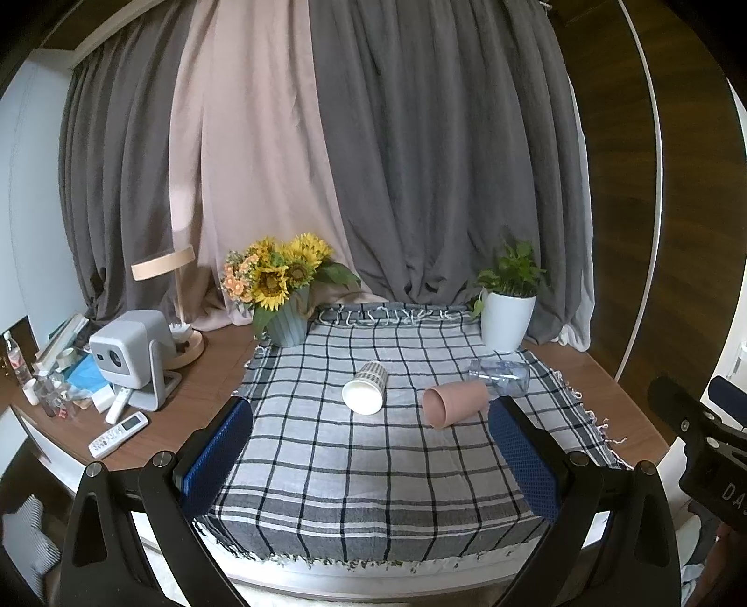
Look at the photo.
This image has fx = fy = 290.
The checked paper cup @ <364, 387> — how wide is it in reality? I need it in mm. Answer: 96mm.
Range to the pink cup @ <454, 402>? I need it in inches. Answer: 17.2in.
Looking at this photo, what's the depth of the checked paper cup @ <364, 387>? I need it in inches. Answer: 18.9in.
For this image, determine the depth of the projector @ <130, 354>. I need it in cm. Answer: 39.7cm.
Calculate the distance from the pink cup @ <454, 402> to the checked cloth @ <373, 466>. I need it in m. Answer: 0.164m.
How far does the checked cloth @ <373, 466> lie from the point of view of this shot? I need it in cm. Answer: 39.2cm.
